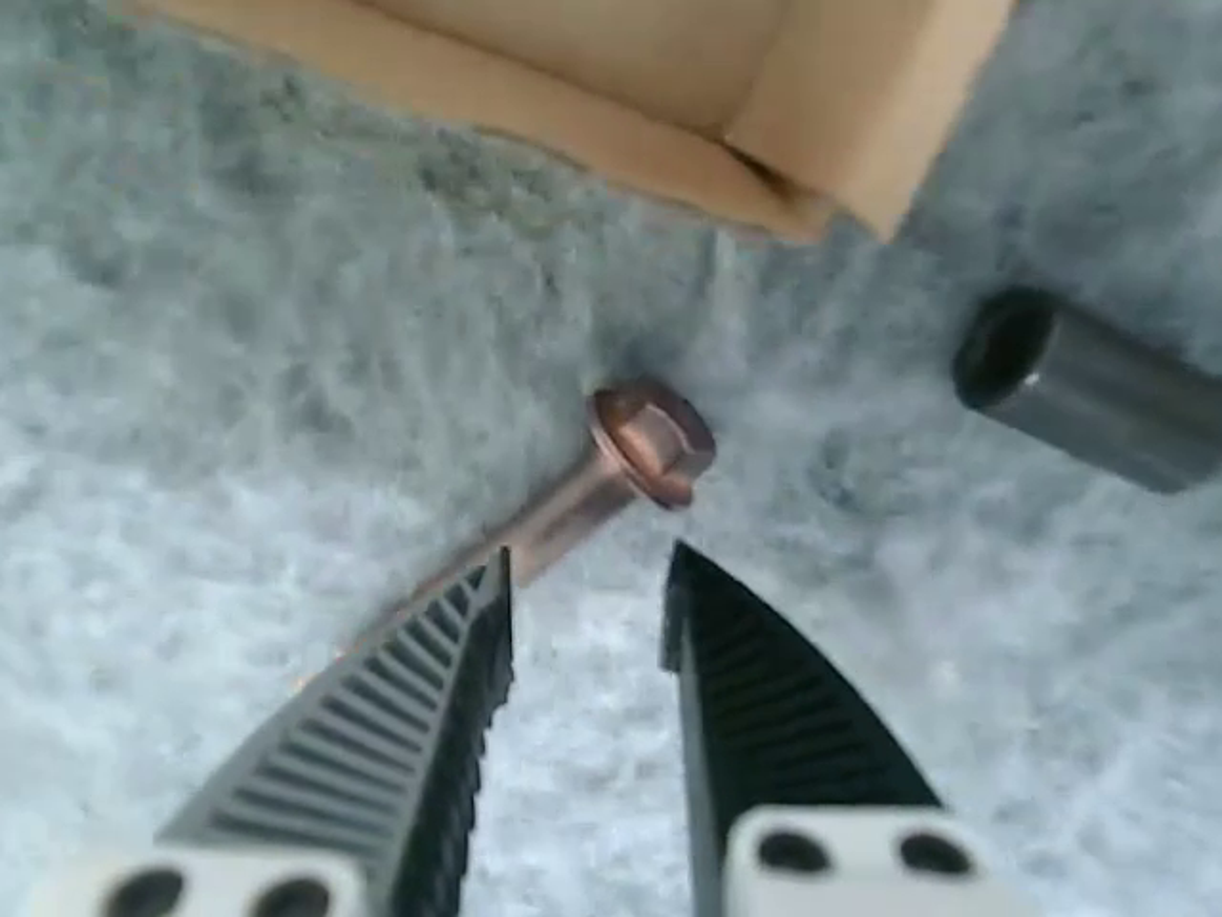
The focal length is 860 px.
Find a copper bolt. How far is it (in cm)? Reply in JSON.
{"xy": [623, 469], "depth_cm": 12.5}
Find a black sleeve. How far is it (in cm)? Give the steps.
Position in the image: (1089, 392)
Opposite edges: (1066, 451), (1123, 330)
Size in pixels = √((1123 − 1066)² + (451 − 330)²) = 134 px
Actual size ≈ 1.8 cm
Depth = focal length × actual size / size in pixels = 860 × 1.8 / 134 = 11.6 cm
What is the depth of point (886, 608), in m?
0.148
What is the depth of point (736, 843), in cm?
7.3
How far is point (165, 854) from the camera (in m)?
0.072
